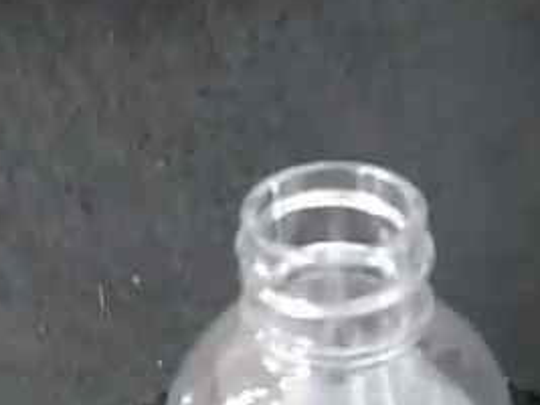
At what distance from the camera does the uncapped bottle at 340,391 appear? Approx. 10.6 cm
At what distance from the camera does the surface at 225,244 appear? Approx. 19.6 cm
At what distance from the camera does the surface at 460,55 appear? Approx. 17.4 cm
